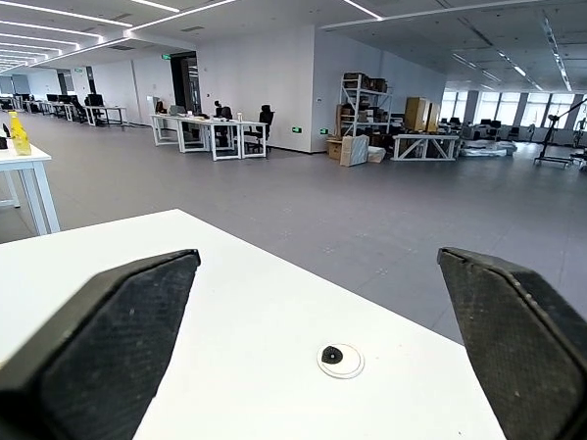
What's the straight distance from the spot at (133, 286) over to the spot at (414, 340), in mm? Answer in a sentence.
The spot at (133, 286) and the spot at (414, 340) are 394 millimetres apart.
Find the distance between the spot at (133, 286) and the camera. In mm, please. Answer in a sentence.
The picture puts the spot at (133, 286) at a depth of 71 millimetres.
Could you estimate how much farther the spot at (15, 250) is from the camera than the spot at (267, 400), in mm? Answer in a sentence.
The spot at (15, 250) is more remote from the camera than the spot at (267, 400) by 295 millimetres.
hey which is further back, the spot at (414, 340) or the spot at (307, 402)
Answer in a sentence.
For the spot at (414, 340) versus the spot at (307, 402), the deeper object is the spot at (414, 340).
